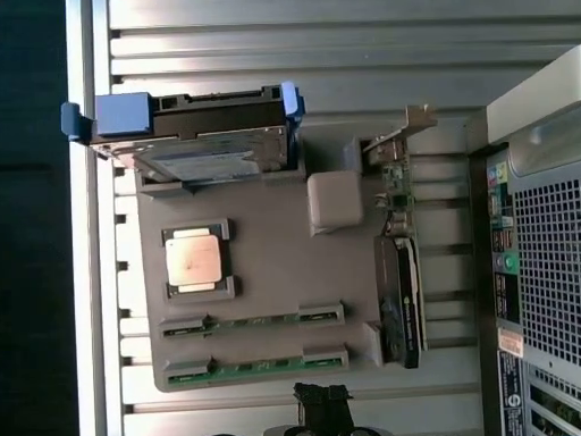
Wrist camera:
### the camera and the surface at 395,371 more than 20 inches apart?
No.

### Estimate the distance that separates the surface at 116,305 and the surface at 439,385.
~11.0 inches

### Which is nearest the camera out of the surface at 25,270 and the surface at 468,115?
The surface at 468,115 is the nearer one.

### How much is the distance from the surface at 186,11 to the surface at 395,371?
14.1 inches or so.

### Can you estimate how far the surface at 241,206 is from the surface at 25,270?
Estimated: 42.5 inches.

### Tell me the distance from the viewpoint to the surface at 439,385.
Close to 14.5 inches.

